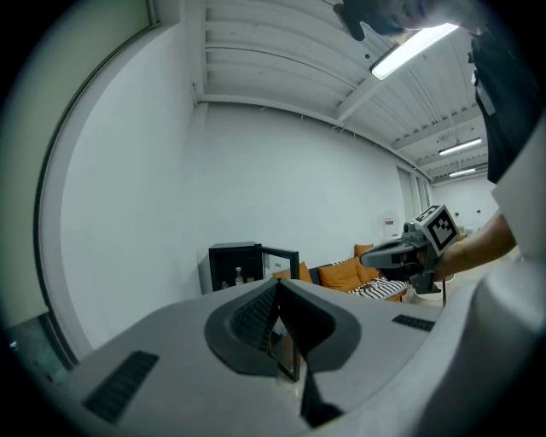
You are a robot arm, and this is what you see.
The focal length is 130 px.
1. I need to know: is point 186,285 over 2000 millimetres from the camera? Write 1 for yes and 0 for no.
0
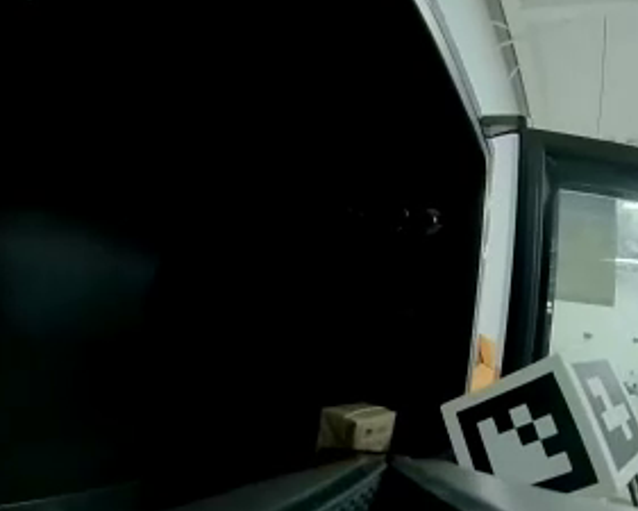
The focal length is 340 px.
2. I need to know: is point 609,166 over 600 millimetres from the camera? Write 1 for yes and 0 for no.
0
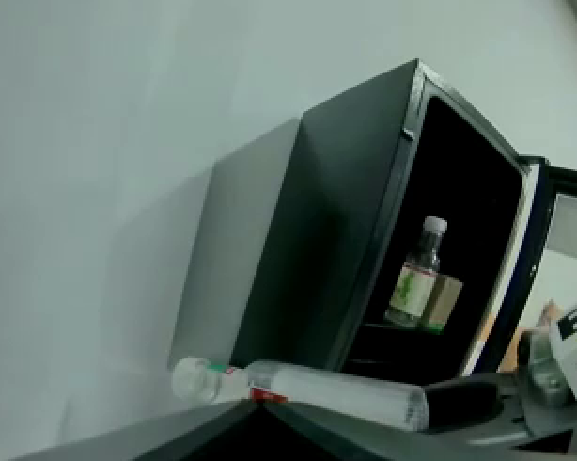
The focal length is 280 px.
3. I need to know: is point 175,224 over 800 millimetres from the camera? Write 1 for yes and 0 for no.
0
